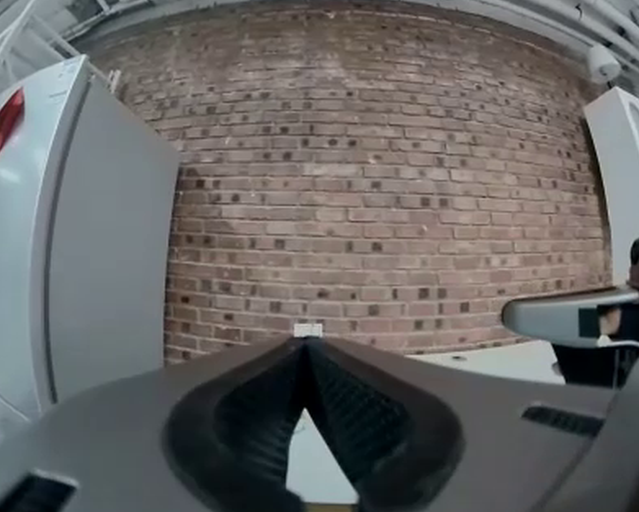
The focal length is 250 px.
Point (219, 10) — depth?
90.1 centimetres
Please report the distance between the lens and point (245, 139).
89.5 centimetres
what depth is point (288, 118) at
90.0 centimetres
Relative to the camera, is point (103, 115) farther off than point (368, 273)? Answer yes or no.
no
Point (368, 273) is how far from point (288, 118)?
69.4 centimetres
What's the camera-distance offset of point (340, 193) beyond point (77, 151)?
52.7 centimetres
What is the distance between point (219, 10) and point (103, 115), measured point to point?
112.1 centimetres
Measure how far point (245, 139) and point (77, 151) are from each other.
62.8 centimetres
